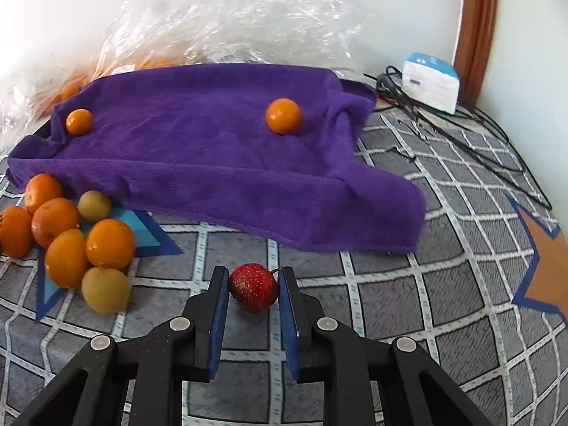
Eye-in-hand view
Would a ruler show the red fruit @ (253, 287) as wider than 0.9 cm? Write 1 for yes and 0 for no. 1
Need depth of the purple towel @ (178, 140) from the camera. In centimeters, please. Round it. 22 cm.
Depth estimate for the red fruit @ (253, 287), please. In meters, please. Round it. 0.11 m.
